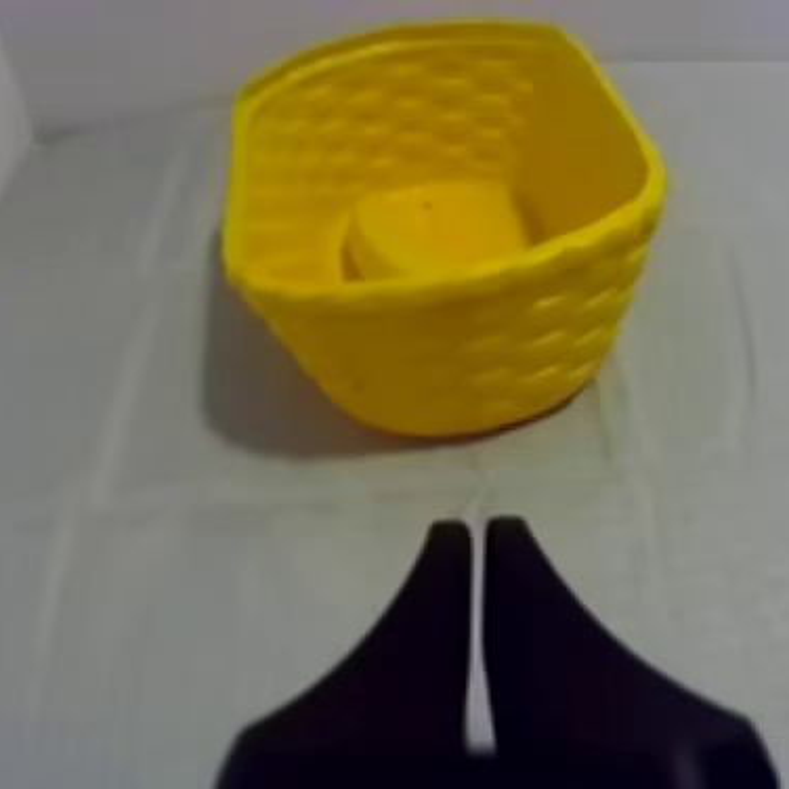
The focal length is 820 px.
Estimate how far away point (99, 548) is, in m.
0.376
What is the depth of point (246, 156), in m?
0.399
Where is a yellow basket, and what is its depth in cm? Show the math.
Location: (443, 355)
Opposite edges: (225, 228), (653, 228)
Size in the image = 653 − 225 = 428 px
Actual size ≈ 18.7 cm
Depth = focal length × actual size / size in the image = 820 × 18.7 / 428 = 35.8 cm
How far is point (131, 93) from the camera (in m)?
0.644
